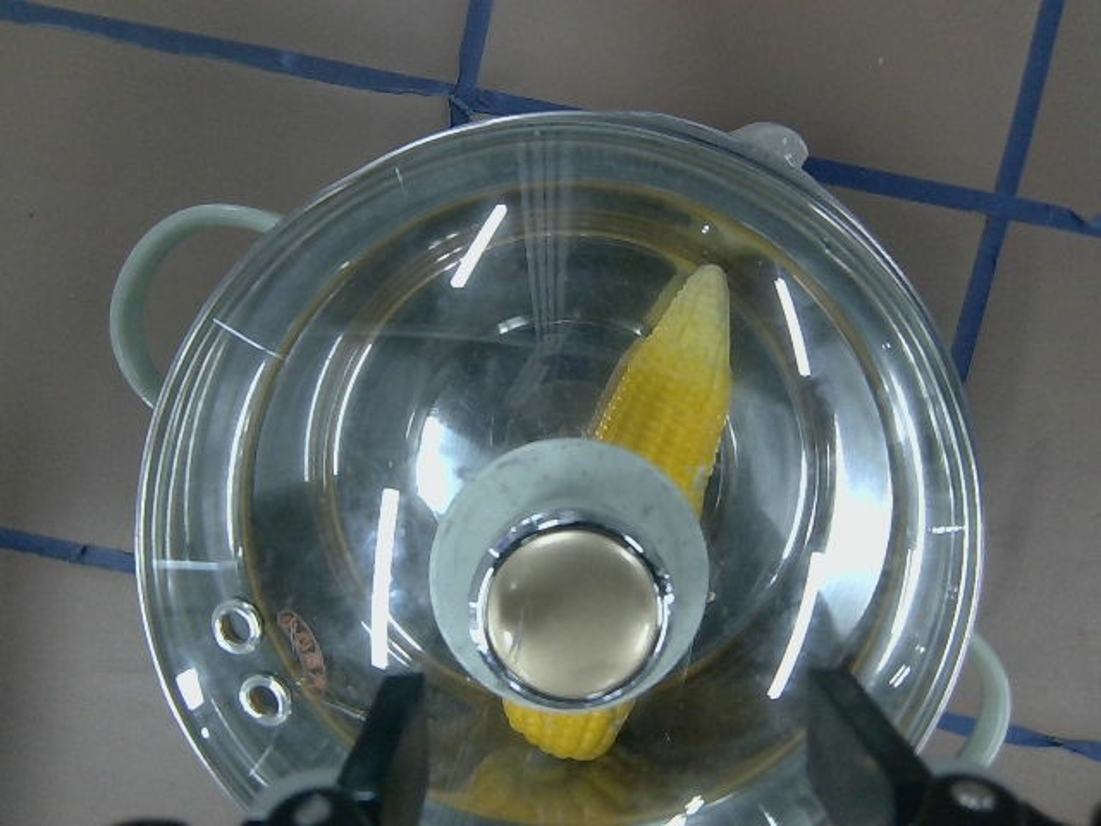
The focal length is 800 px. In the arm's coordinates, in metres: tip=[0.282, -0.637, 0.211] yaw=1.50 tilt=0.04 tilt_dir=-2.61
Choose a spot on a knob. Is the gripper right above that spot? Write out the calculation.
Knob: at (575, 610)
Spot straight below the gripper: (611, 679)
Gap right in the image ≈ -0.008 m
Gap up in the image ≈ 0.015 m
Image right, in the arm's axes = (cos(yaw), sin(yaw)) = (cos(1.50), sin(1.50)) = (0.071, 0.997)
Image up, in the arm's axes = (-sin(yaw), cos(yaw)) = (-0.997, 0.071)
Move = gap right × image right + gap up × image up = -0.008 × (0.071, 0.997) + 0.015 × (-0.997, 0.071) = (-0.016, -0.007) m
Goal = tip + move = (0.282, -0.637) + (-0.016, -0.007) = (0.266, -0.644) m
Length of the move = √((-0.016)² + (-0.007)²) = 0.017 m
Lined up (within 0.02 m)? 0.017 < 0.02, so yes
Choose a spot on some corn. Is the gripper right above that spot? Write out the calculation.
Corn: at (678, 389)
Spot straight below the gripper: (611, 679)
Gap right in the image ≈ 0.028 m
Gap up in the image ≈ 0.059 m
Image right, in the arm's axes = (cos(yaw), sin(yaw)) = (cos(1.50), sin(1.50)) = (0.071, 0.997)
Image up, in the arm's axes = (-sin(yaw), cos(yaw)) = (-0.997, 0.071)
Move = gap right × image right + gap up × image up = 0.028 × (0.071, 0.997) + 0.059 × (-0.997, 0.071) = (-0.057, 0.032) m
Goal = tip + move = (0.282, -0.637) + (-0.057, 0.032) = (0.225, -0.605) m
Length of the move = √((-0.057)² + 0.032²) = 0.065 m
Lined up (within 0.02 m)? 0.065 ≥ 0.02, so no
